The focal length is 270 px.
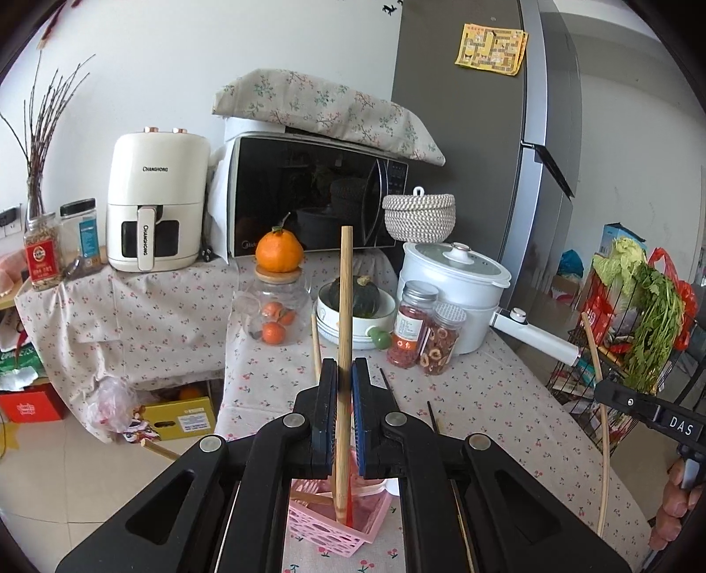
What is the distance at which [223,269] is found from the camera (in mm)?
542

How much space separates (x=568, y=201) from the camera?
0.864 metres

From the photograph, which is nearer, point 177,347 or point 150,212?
point 150,212

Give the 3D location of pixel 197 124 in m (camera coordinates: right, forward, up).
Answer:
(-0.418, 0.565, 0.488)

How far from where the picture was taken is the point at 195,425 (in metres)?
0.536

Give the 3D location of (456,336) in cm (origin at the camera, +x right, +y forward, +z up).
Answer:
(18.5, 42.3, -6.4)

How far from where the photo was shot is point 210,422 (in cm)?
55.5

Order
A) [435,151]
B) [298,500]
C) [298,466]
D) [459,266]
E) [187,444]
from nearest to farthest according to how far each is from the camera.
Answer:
1. [298,466]
2. [298,500]
3. [459,266]
4. [187,444]
5. [435,151]

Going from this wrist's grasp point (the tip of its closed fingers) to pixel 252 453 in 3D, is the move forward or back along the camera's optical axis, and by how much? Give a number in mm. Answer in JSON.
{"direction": "back", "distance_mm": 69}

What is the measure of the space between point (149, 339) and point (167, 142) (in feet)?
1.308

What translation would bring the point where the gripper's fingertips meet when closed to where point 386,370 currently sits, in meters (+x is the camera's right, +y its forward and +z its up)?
(0.072, 0.323, -0.092)

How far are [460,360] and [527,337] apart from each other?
0.147m

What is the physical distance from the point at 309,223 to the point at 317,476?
0.566m

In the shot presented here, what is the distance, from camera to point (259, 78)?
34.4 cm

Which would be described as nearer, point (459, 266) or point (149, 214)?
point (149, 214)

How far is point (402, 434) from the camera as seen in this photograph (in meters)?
0.071

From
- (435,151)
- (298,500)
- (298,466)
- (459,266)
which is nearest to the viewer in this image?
(298,466)

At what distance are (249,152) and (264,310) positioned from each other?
292 mm

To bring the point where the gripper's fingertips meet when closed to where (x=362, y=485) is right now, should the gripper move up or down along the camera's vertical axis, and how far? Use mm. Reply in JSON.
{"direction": "down", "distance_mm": 128}

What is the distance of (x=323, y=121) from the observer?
18.03 inches

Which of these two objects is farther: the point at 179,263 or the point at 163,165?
the point at 179,263

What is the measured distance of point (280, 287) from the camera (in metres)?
0.450

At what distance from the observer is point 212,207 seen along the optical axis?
0.518 metres

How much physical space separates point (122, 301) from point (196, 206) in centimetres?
25.3

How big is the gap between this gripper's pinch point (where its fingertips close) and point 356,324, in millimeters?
327

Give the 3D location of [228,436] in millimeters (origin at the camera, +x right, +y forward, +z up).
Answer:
(-144, 282, -173)

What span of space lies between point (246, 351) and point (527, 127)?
0.864 meters
